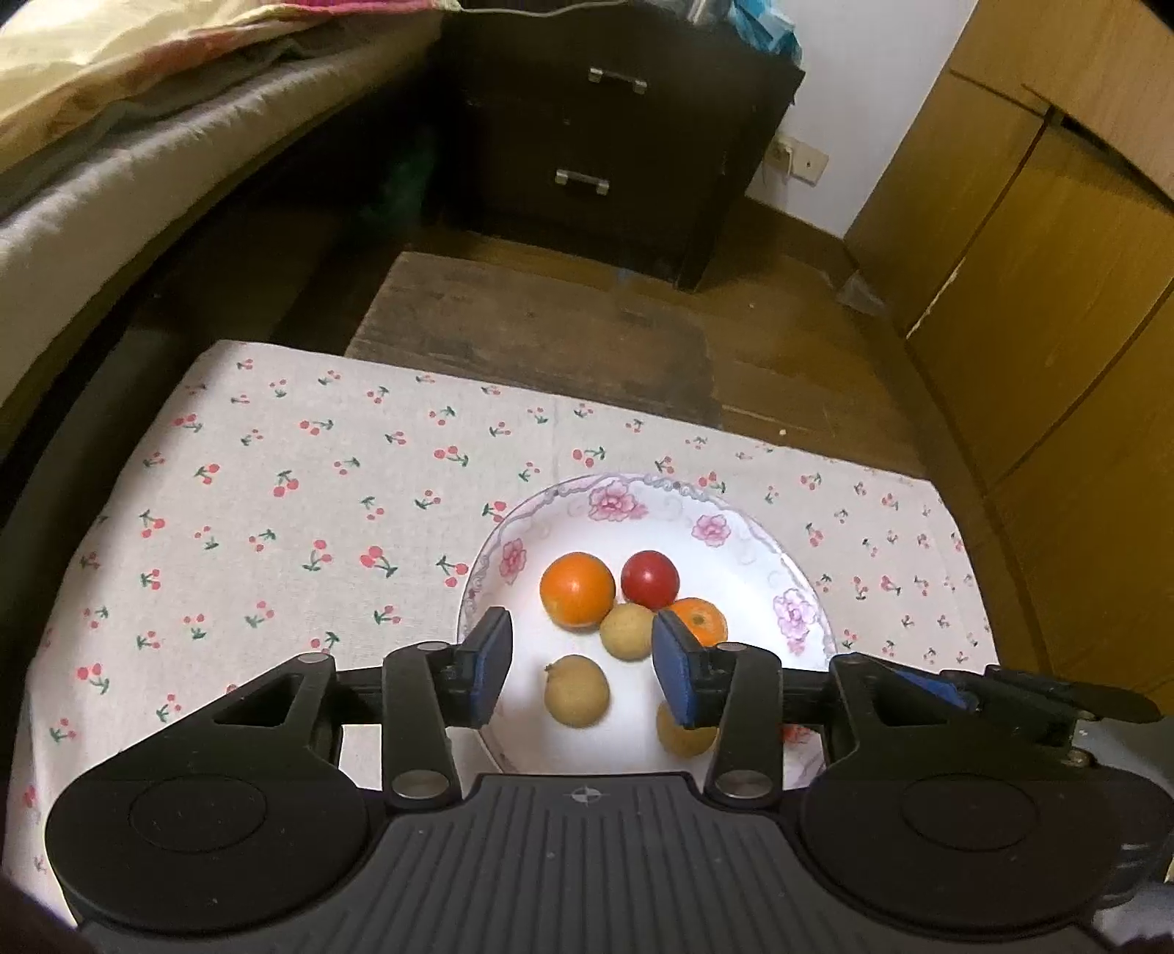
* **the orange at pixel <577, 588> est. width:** 3.4 centimeters
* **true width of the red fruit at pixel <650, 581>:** 2.9 centimeters
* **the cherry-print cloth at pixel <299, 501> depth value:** 25.5 centimeters
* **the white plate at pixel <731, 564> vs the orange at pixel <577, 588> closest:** the orange
